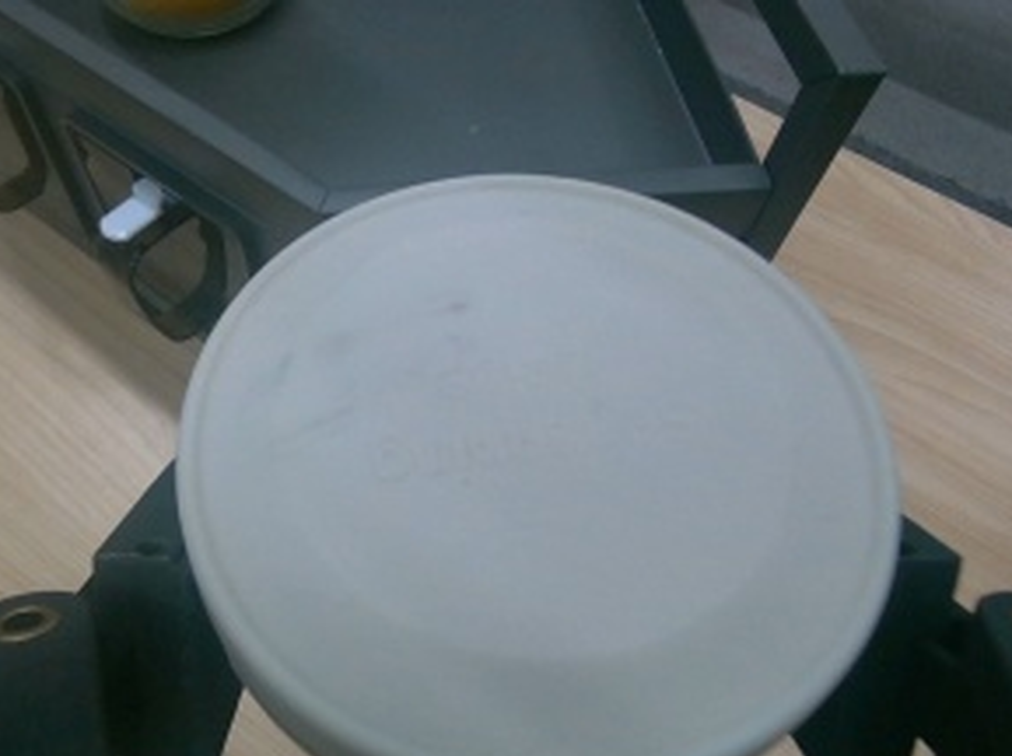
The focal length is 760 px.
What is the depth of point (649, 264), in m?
0.087
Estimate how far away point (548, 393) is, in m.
0.079
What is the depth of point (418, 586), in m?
0.068
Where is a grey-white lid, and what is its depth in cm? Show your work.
Location: (537, 481)
Edges: (209, 605), (866, 386)
Apparent span = sqrt((866 - 209)^2 + (605 - 386)^2) = 693 px
Actual span: about 6.9 cm
Depth = focal length * actual span / apparent span = 760 * 6.9 / 693 = 7.6 cm
